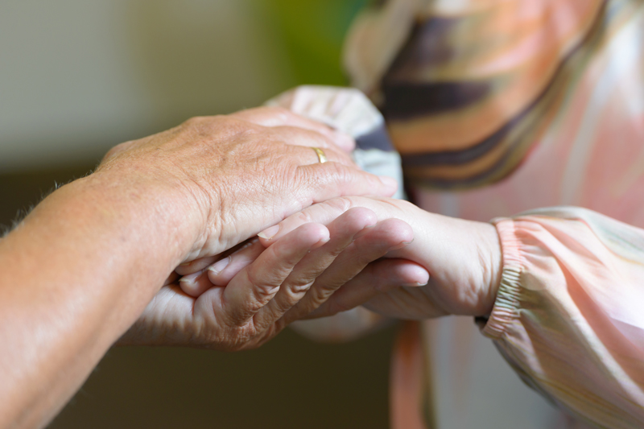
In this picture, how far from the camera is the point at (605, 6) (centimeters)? 49.8 cm
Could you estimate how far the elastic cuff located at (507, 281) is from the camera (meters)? 0.412 m
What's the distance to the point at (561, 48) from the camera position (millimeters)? 515 mm
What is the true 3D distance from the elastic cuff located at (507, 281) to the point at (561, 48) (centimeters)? 20.2 cm
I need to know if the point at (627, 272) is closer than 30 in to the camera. Yes
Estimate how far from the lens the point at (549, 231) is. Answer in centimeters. 42.0 cm
